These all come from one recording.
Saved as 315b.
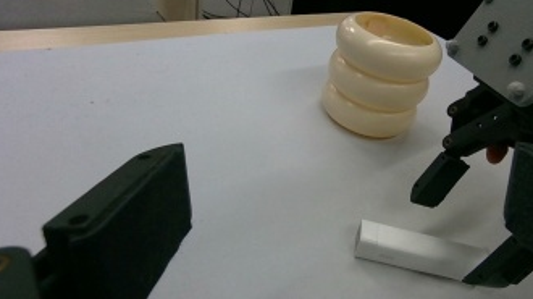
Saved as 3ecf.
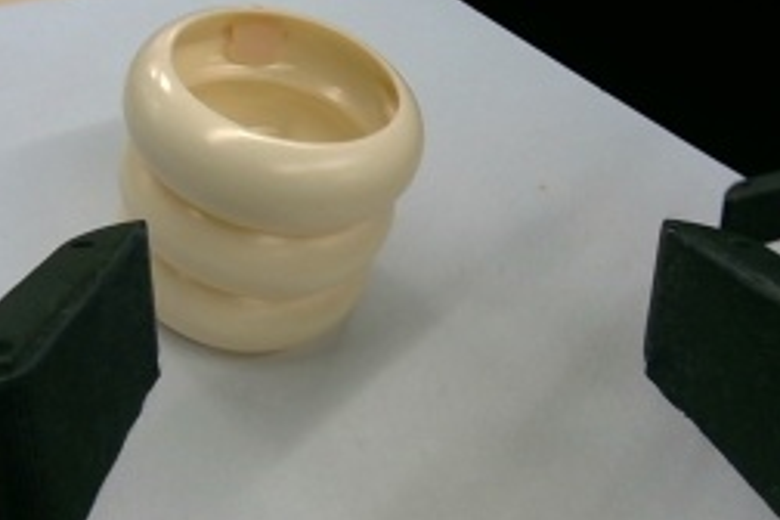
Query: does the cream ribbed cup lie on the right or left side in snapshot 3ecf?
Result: left
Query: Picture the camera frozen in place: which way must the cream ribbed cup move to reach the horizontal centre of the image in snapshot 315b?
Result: left
